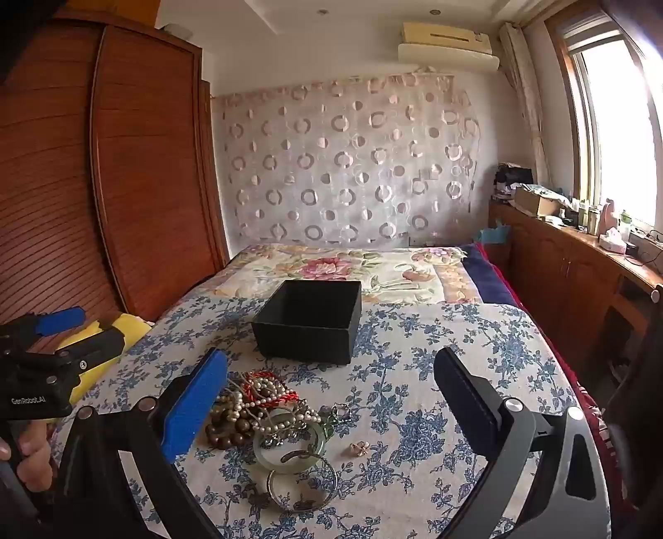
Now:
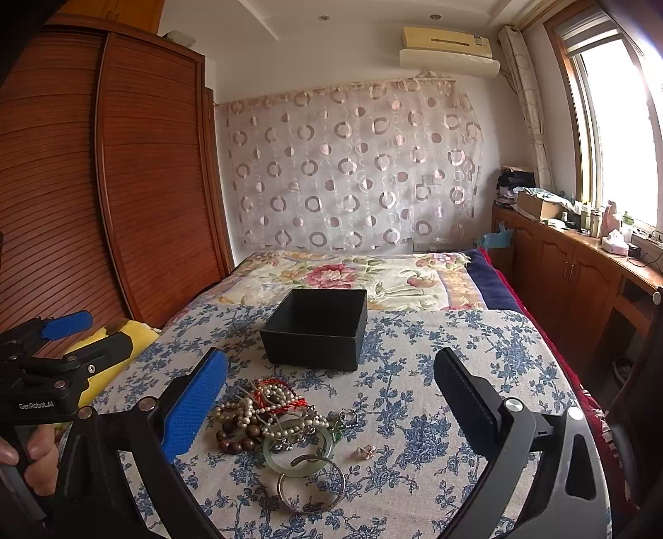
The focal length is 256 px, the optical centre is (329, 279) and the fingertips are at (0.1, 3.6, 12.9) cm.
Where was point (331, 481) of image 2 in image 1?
[323, 479]
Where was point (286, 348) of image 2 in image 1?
[278, 340]
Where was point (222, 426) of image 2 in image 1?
[212, 419]
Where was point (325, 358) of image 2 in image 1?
[317, 351]
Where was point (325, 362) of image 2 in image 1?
[318, 355]
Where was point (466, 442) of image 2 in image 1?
[463, 439]
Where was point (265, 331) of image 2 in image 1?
[256, 323]
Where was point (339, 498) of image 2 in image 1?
[331, 497]
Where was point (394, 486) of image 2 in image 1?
[388, 484]
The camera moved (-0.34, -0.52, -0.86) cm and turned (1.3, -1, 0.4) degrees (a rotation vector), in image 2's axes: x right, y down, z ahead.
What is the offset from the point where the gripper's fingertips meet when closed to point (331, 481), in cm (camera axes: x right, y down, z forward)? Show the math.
Match in image 1: (323, 479)
Lens distortion: too large to triangulate
Depth ≈ 17.7 cm
Right of the camera ≈ 0.1 cm
Down from the camera ≈ 18.2 cm
Offset = (right, down, depth) - fingertips = (0.1, 18.2, 17.7) - (0.1, 3.6, 12.9) = (0.0, 14.6, 4.8) cm
If I closed now, would that point be between the fingertips? no
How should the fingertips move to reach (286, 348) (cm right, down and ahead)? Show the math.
Match in image 1: (278, 340)
Lens distortion: small
Without the rotation = (278, 340) rotated by (-1.3, 1, -0.4) degrees = (283, 346)
Shift in x = 283 - 286 = -3 px, too small to triangulate
Depth ≈ 32.0 cm
Right of the camera ≈ -5.6 cm
Down from the camera ≈ 8.9 cm
Offset = (right, down, depth) - fingertips = (-5.6, 8.9, 32.0) - (0.1, 3.6, 12.9) = (-5.7, 5.3, 19.1) cm
If I closed now, would that point be between the fingertips? no
